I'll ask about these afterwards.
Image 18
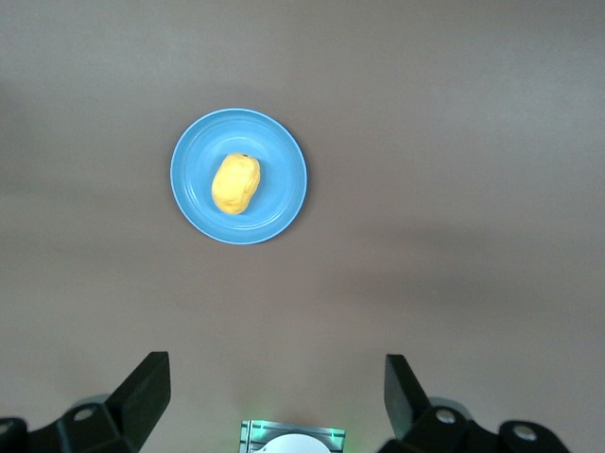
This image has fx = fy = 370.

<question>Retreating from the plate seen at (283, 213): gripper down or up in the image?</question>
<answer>down</answer>
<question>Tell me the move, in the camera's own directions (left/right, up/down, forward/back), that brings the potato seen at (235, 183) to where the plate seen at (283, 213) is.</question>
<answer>6.4 cm to the right, 3.9 cm down, 4.8 cm forward</answer>
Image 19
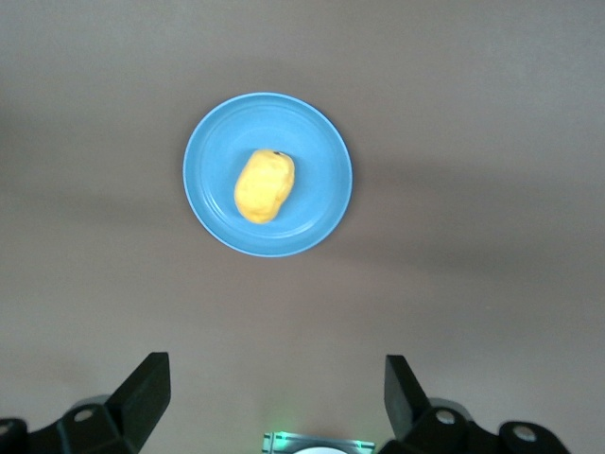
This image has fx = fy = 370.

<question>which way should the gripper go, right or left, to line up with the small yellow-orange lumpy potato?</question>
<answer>left</answer>
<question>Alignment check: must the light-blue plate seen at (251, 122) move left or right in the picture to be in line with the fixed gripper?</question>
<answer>right</answer>
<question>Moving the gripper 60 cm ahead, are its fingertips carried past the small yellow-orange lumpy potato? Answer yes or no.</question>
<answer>yes</answer>
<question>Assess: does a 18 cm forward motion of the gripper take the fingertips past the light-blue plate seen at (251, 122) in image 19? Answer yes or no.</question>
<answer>no</answer>
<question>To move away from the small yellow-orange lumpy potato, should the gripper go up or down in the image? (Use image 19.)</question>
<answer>down</answer>
